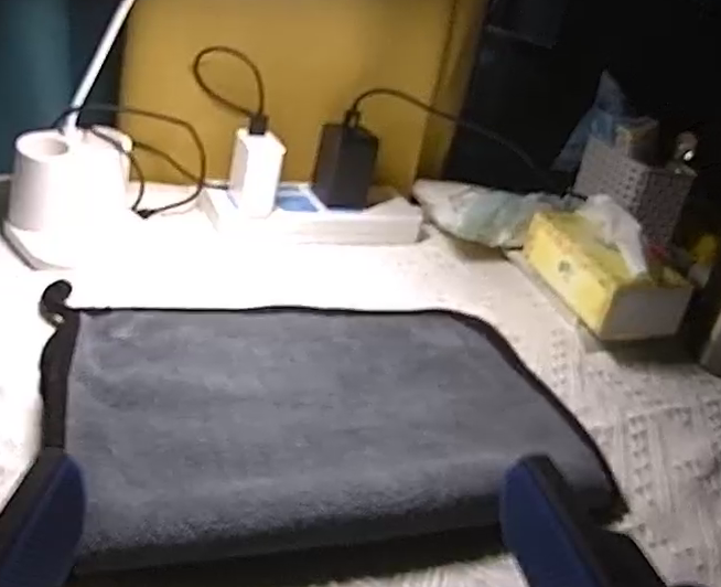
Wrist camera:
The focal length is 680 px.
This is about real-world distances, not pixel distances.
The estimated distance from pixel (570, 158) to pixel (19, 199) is 564 mm.
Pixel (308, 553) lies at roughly 295 mm from the camera.
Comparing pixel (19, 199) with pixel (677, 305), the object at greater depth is pixel (677, 305).
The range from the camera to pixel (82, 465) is 280 mm.
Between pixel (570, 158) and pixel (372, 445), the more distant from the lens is pixel (570, 158).
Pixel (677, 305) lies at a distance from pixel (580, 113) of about 308 mm.
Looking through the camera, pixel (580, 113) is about 731 mm away.
